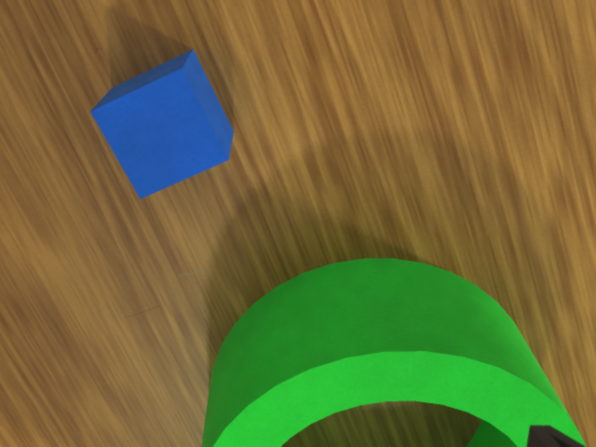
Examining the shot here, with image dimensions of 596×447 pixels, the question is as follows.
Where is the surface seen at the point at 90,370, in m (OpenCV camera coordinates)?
(-0.066, 0.047, 0.222)

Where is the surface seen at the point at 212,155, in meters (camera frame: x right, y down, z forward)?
(-0.021, -0.016, 0.169)

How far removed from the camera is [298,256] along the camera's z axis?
208mm

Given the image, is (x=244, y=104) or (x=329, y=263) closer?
(x=244, y=104)

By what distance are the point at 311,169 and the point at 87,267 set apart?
0.073 m

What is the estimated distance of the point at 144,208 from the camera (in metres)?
0.200

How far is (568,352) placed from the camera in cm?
22.4

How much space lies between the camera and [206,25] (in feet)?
0.590

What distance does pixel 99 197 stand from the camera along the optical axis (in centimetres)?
19.8

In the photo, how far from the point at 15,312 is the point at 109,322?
0.029 m

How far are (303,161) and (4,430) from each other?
0.136 meters

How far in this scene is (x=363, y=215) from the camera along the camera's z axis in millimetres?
203

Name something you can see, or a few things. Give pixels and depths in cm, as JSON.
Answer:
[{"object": "cube", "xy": [165, 125], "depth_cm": 16.5}]

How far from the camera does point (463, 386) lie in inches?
6.67

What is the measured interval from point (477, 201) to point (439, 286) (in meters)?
0.027

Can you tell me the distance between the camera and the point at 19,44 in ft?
0.590
